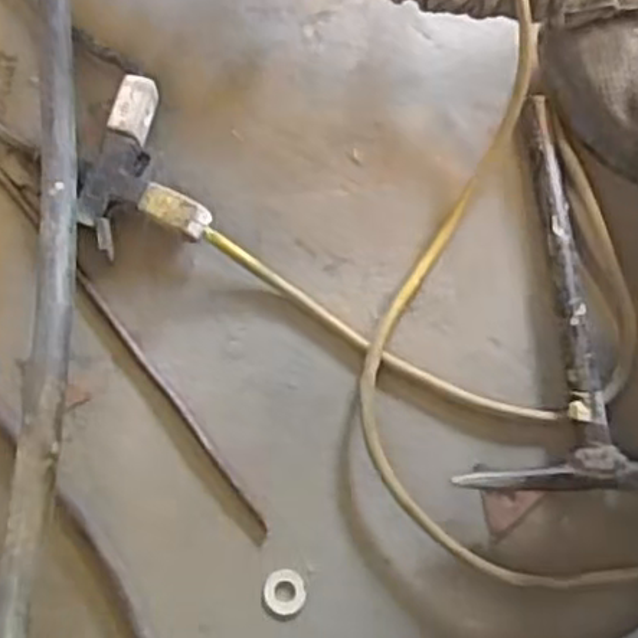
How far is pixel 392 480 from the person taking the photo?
1.713 feet

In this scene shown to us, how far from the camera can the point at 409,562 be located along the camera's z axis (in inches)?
20.44

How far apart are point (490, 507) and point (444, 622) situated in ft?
0.223

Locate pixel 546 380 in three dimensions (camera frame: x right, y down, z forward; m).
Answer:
(0.133, 0.035, 0.553)

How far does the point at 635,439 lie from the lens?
21.48 inches

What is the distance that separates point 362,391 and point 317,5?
0.260 metres

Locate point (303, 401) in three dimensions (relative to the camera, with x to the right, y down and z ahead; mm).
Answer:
(-10, 47, 532)

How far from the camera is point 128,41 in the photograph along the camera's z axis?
56.7 centimetres

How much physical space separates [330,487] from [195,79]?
270 mm

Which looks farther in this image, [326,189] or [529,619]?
[326,189]

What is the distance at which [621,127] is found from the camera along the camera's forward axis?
55.1cm

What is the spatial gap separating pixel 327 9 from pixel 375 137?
0.099 metres

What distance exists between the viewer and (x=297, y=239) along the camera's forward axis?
0.551 metres

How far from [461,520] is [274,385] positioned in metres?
0.128

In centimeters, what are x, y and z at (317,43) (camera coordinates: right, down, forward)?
(-0.1, -18.3, 58.7)

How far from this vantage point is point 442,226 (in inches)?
21.95

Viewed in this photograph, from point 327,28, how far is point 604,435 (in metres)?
0.306

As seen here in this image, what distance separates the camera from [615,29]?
1.826 ft

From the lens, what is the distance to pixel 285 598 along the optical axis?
508 millimetres
